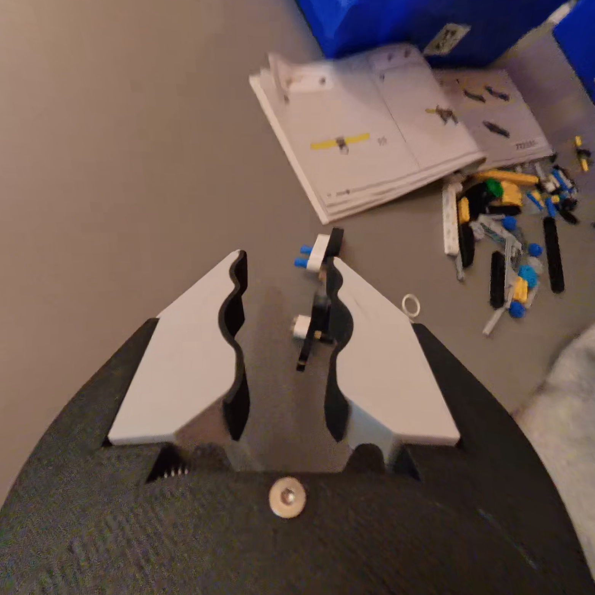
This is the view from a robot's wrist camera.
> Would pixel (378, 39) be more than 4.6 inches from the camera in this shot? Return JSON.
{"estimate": true}
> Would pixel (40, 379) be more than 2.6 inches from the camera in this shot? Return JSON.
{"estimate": true}
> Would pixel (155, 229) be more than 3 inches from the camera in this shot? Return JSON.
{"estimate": true}
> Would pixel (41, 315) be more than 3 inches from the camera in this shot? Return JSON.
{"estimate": true}
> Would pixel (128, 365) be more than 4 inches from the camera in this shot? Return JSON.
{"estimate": false}
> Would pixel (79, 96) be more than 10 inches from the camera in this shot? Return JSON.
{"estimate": false}
